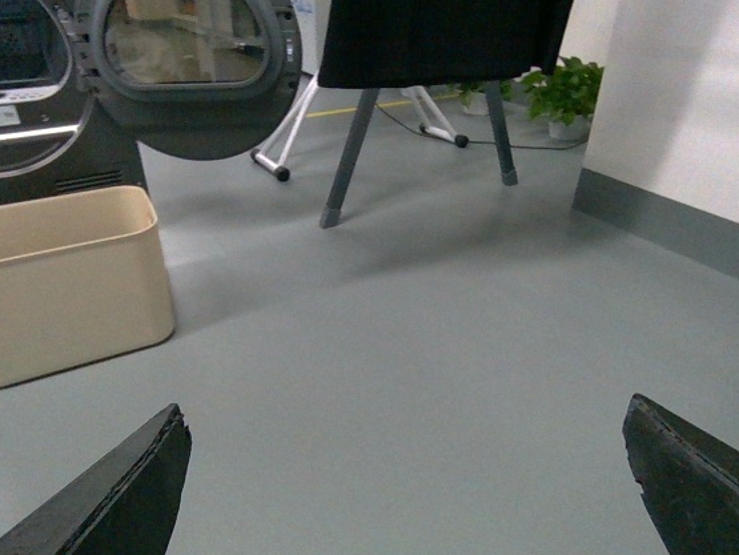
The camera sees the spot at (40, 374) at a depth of 88.5 cm.
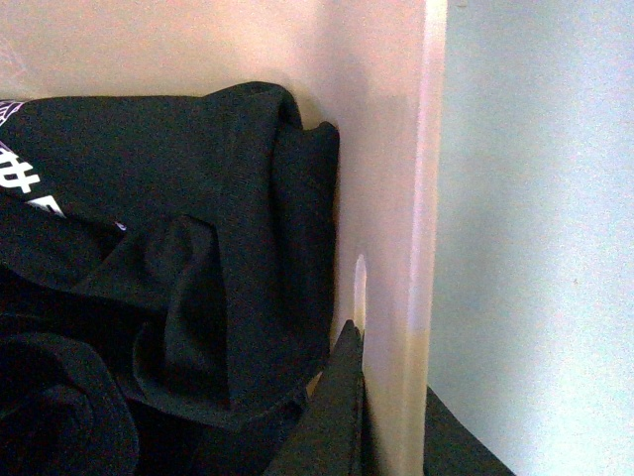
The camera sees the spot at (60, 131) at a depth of 19.5 cm.
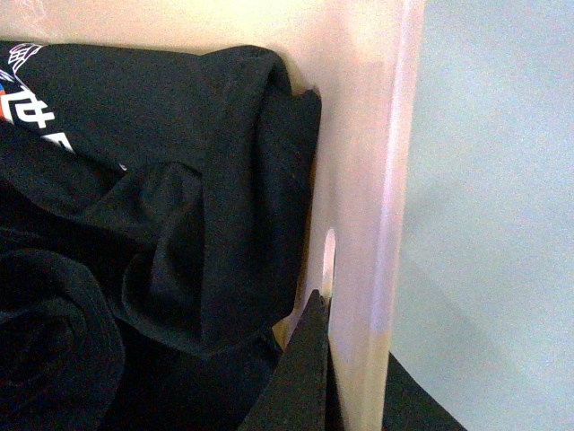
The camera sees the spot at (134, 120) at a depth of 18.4 cm.
